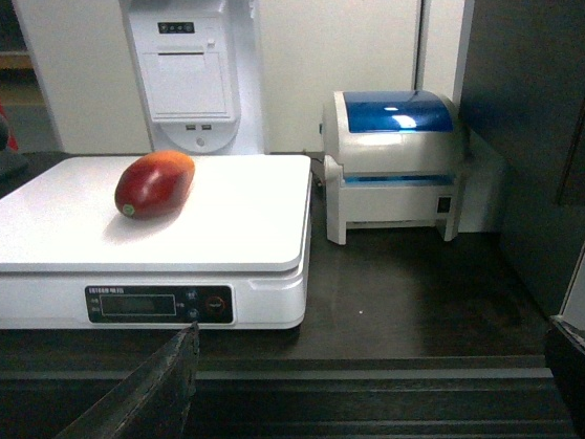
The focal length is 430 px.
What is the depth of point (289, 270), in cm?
37.8
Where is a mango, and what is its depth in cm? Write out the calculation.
Pixel: (154, 185)
Opposite edges: (117, 184), (191, 184)
Span in pixels = 191 - 117 = 74 px
True span ≈ 6.9 cm
Distance = focal length · true span / span in pixels = 430 · 6.9 / 74 = 40.1 cm
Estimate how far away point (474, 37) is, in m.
0.471
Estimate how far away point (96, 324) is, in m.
0.379
